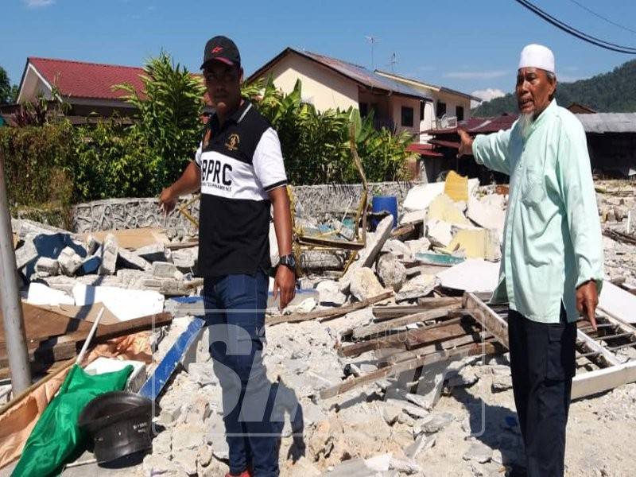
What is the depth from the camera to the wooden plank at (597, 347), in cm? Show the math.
Edges: (576, 333), (621, 364)
True size parallel to the image plane ≈ 41.5 cm
Apparent size = √((621 − 576)² + (364 − 333)²) = 55 px
Focal length ≈ 540 px
Depth = focal length × true size ÷ apparent size = 540 × 41.5 ÷ 55 = 407.5 cm
